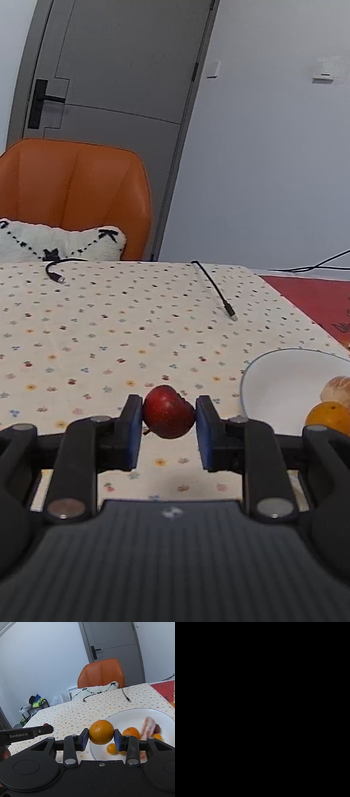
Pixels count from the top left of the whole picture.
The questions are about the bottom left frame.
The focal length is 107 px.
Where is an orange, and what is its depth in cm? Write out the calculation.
Position in the image: (101, 731)
Opposite edges: (101, 719), (101, 745)
Size in pixels = 745 − 719 = 26 px
True size ≈ 3.1 cm
Depth = focal length × true size ÷ size in pixels = 107 × 3.1 ÷ 26 = 12.8 cm
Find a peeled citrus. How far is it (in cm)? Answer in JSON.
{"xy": [148, 728], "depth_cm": 21.9}
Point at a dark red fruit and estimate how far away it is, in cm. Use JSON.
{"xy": [158, 728], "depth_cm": 22.8}
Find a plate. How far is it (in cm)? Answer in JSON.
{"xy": [170, 724], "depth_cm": 21.6}
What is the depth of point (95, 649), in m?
1.564
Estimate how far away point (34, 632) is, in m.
1.327
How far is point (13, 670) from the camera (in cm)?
157.8
